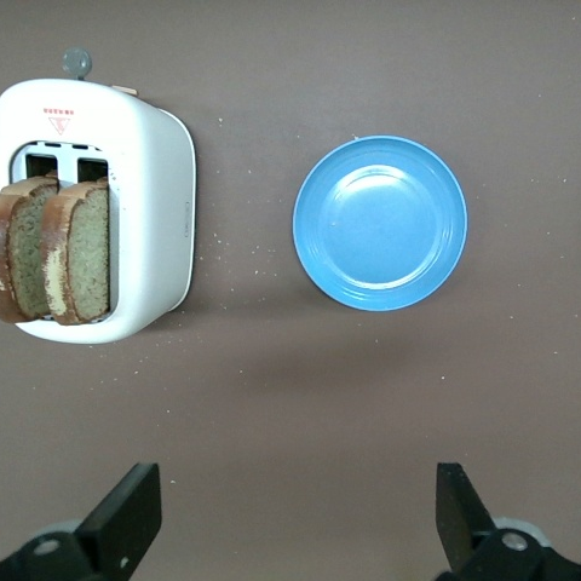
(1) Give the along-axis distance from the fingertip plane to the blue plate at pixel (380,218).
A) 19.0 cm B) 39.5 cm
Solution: B) 39.5 cm
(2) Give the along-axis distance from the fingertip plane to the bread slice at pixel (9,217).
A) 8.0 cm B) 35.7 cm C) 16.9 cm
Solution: C) 16.9 cm
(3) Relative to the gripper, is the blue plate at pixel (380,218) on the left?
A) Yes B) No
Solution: B) No
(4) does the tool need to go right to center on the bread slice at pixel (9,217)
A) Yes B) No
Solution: B) No
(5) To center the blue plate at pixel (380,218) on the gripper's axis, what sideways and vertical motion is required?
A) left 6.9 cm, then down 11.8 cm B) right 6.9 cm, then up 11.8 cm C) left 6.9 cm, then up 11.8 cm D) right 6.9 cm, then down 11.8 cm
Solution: B) right 6.9 cm, then up 11.8 cm
